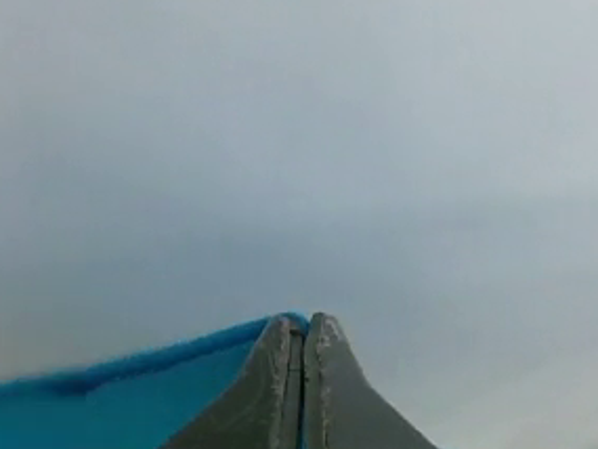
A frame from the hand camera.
Which is nearest the camera out of the surface at (221, 1) and the surface at (154, 244)?
Answer: The surface at (221, 1)
What's the range from the camera to the surface at (540, 416)?
Answer: 84.7cm
Range to the surface at (552, 194)?
Answer: 55.4cm
How far do you reckon the surface at (540, 416) is from the surface at (221, 1)?
Answer: 61.5cm
Find the distance between the surface at (294, 397) and the camera.
Answer: 10.5cm
how far apart the surface at (154, 244) and the surface at (521, 191)
Answer: 24.7cm
